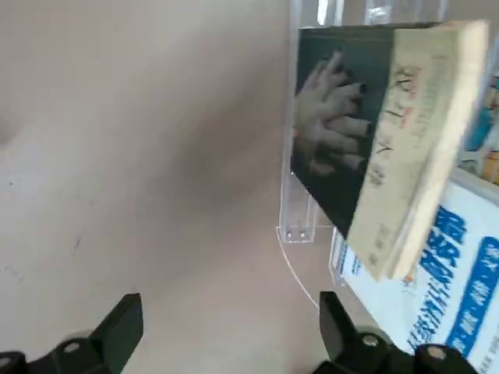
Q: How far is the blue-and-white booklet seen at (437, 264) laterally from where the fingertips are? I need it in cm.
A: From here, 14.1 cm right.
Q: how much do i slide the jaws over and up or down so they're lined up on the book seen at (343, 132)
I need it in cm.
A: Roughly 8.7 cm right and 9.0 cm up.
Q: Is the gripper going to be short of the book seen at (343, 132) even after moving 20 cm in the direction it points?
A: No.
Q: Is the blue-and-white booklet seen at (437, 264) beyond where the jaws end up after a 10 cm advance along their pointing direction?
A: No.
